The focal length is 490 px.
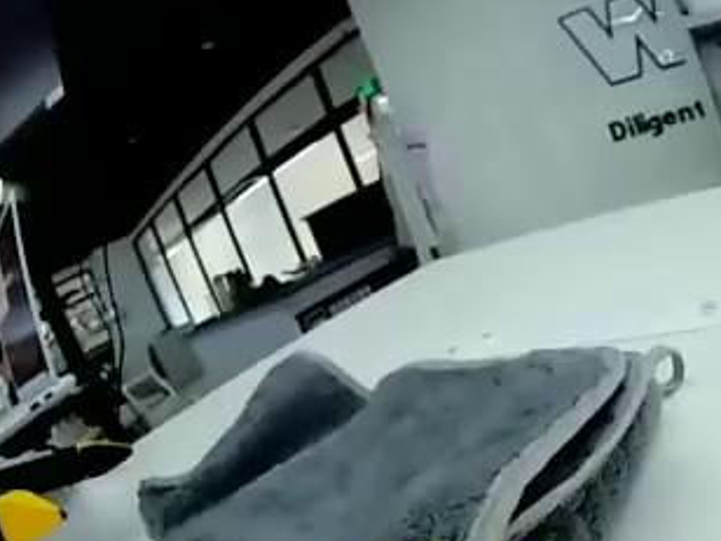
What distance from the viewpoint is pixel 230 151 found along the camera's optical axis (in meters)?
5.078

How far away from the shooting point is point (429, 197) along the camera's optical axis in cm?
277.1

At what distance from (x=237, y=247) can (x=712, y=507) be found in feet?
18.316

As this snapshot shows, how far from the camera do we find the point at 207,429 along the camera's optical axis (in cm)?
55.1

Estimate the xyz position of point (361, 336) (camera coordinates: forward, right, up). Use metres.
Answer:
(0.704, 0.001, -0.093)

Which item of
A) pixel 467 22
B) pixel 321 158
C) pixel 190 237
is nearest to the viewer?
pixel 467 22

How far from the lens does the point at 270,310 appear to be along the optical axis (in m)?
2.386

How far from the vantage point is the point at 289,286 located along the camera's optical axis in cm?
256.3

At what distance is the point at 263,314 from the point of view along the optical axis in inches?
95.58

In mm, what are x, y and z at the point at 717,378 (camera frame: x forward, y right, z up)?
(203, 182, -52)

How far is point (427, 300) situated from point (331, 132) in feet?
11.880

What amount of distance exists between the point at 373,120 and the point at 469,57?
2.116 feet

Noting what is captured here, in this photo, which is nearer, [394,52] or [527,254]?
[527,254]

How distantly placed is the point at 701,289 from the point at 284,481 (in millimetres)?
335

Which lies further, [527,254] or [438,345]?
[527,254]

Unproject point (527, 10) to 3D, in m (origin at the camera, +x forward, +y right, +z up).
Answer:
(2.312, 0.821, 1.433)

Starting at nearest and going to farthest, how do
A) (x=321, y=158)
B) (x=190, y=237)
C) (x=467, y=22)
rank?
(x=467, y=22) < (x=321, y=158) < (x=190, y=237)

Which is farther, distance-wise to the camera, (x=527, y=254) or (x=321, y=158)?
(x=321, y=158)

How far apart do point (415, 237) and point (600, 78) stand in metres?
1.309

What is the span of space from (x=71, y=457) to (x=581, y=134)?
2.597 m

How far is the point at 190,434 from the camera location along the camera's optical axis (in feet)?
1.858

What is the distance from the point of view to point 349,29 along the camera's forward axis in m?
3.633

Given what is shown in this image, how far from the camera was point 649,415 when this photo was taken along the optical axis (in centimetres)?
18.5
